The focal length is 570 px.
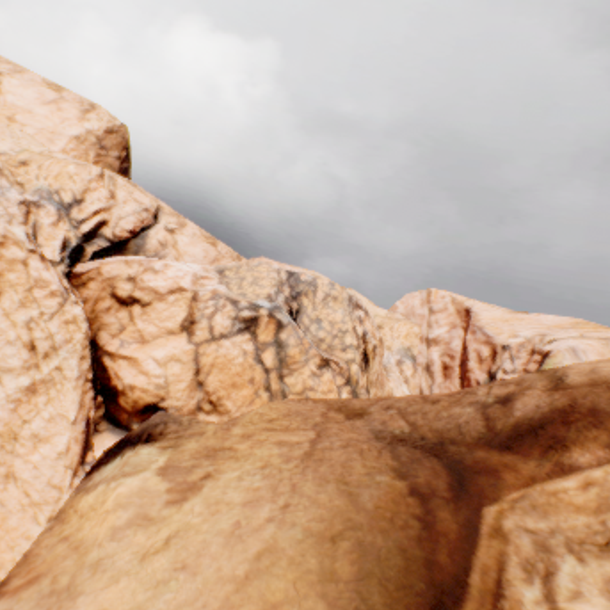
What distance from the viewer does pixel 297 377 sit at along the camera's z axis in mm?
34203

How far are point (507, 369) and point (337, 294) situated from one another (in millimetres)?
14273

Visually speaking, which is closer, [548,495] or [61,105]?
[548,495]

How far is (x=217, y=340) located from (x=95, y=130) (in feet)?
132

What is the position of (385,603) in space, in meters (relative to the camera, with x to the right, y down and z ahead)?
(0.42, 1.60, 3.07)

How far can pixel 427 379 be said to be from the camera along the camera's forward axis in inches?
1994

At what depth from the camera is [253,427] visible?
5.01 meters

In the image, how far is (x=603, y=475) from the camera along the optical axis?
491 centimetres

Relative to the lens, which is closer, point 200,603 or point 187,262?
point 200,603

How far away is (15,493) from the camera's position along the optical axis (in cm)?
2382

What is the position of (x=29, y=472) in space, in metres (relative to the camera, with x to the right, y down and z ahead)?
(-12.04, 7.29, 24.64)

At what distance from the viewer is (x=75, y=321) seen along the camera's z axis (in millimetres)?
29186

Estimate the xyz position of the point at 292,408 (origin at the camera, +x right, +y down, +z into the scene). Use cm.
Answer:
(-14, 108, 596)

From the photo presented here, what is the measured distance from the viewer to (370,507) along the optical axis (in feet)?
12.7

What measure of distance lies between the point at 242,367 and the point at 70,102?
4512 centimetres

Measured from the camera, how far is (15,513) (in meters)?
23.4

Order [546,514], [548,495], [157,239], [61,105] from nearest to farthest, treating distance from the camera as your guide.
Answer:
[546,514] → [548,495] → [157,239] → [61,105]

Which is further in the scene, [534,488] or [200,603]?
[534,488]

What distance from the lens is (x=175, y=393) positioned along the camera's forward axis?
30.6 metres

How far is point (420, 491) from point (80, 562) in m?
2.37

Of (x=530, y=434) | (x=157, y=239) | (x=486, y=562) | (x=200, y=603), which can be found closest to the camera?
(x=200, y=603)

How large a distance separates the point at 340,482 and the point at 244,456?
78 cm

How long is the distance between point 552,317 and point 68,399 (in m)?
39.1
